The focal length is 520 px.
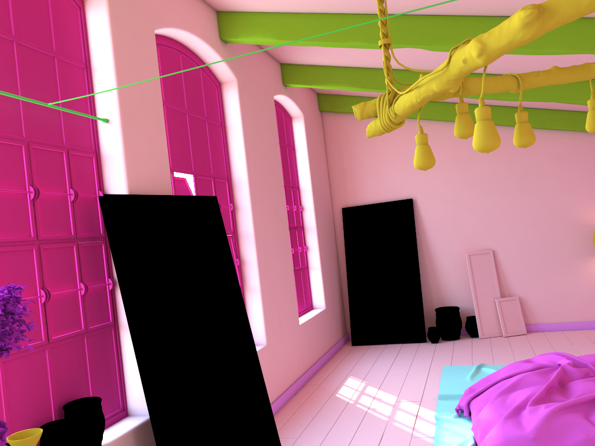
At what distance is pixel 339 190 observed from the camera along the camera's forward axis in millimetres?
8572

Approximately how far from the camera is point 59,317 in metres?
3.06

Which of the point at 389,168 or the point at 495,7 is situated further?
the point at 389,168

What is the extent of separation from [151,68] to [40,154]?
4.00 ft

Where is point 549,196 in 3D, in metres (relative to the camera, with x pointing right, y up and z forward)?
(3.71, 0.48, 7.57)

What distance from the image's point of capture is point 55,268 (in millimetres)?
3076

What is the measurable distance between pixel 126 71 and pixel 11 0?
0.81 meters

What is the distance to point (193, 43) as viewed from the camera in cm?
483

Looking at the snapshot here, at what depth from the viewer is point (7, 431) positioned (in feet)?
6.59

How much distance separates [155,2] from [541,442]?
429 cm

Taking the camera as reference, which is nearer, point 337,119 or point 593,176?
point 593,176

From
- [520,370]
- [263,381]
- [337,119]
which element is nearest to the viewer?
[263,381]

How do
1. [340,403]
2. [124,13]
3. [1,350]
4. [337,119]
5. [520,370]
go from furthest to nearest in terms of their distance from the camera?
[337,119], [340,403], [520,370], [124,13], [1,350]

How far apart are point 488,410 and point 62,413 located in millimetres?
3115

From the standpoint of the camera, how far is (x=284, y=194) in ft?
21.1

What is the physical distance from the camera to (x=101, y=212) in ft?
11.5

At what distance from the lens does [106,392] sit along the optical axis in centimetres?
337

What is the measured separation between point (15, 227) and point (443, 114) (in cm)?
654

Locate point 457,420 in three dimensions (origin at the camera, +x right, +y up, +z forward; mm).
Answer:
(1400, -1678, 4506)

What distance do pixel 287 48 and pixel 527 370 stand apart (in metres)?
4.32

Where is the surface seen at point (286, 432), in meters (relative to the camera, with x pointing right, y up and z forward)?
(-0.10, -1.89, 4.79)

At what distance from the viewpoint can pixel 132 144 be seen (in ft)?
11.8

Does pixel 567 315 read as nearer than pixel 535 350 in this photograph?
No
